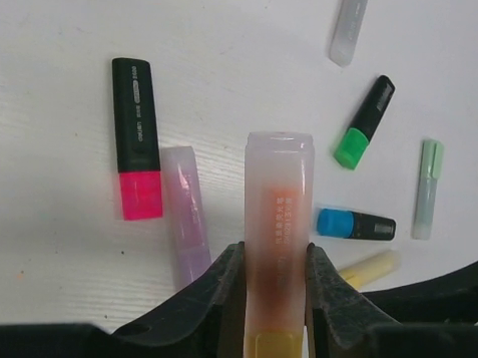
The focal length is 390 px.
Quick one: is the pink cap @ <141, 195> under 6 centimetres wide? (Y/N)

Y

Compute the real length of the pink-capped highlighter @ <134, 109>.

about 10.3 centimetres

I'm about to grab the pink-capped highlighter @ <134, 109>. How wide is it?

about 2.5 centimetres

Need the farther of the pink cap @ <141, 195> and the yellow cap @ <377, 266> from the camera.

the yellow cap

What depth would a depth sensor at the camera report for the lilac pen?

about 27.5 centimetres

